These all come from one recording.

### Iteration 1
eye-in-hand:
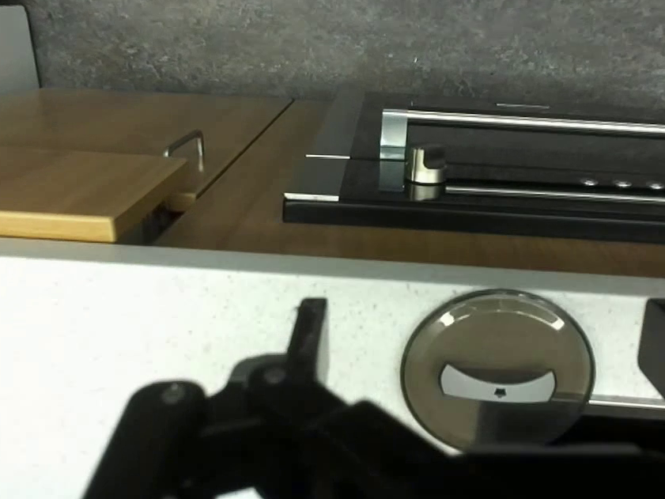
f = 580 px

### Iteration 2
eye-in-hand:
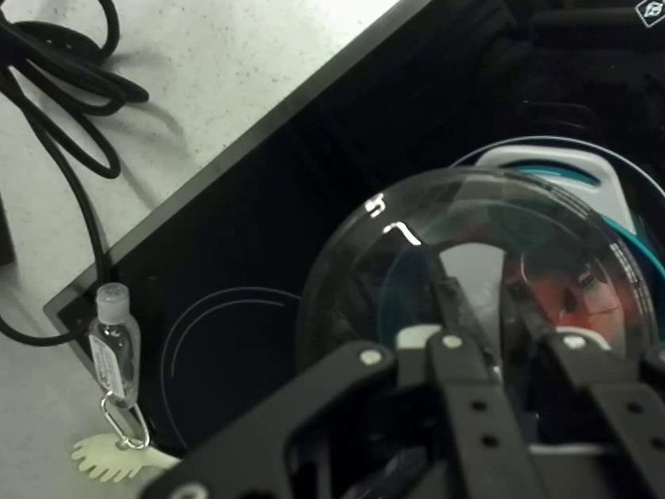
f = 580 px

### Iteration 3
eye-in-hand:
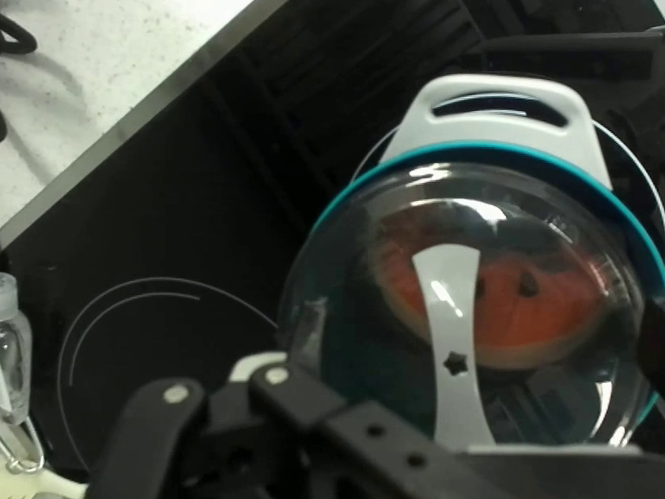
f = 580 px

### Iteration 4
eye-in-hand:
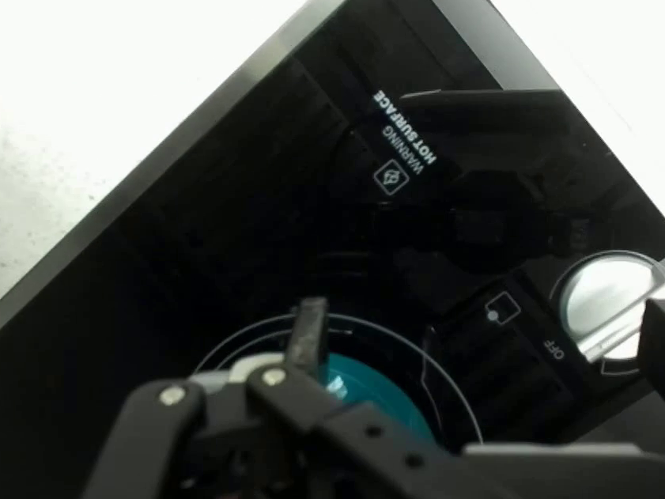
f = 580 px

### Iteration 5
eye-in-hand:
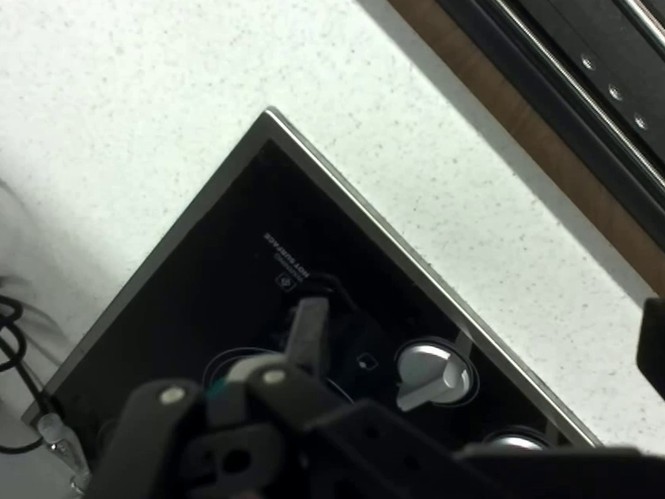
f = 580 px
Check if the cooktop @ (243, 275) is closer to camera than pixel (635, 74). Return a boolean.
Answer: true
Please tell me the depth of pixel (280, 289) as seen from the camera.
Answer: about 34.9 cm
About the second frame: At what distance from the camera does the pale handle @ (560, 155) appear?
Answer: about 19.4 cm
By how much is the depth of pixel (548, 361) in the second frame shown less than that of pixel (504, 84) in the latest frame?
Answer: 23.0 cm
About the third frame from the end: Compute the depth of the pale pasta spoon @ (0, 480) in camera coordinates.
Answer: about 39.2 cm
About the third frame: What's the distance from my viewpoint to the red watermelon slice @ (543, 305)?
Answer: about 15.9 cm
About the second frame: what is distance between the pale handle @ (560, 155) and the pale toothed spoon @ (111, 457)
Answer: about 40.5 cm
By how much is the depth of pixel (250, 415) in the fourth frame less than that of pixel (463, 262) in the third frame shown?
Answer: 4.4 cm
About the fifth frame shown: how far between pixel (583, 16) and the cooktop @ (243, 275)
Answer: about 34.0 cm
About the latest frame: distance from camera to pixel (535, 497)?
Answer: about 8.3 cm
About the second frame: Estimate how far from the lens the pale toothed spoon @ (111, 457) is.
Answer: about 45.4 cm
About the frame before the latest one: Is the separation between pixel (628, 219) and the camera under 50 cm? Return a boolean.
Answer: true
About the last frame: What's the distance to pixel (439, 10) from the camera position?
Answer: about 34.7 cm
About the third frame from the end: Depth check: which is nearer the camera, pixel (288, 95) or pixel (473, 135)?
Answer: pixel (473, 135)
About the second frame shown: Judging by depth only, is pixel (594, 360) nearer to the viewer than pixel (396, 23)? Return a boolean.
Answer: true
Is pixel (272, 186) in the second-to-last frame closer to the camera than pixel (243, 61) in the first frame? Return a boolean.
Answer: true
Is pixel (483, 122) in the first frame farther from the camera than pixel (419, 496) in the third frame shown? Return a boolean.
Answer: true
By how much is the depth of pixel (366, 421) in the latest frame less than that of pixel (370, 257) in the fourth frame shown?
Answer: 14.1 cm
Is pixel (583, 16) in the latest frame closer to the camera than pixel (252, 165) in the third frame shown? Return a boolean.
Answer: false
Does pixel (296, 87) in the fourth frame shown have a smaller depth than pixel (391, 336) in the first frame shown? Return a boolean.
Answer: true
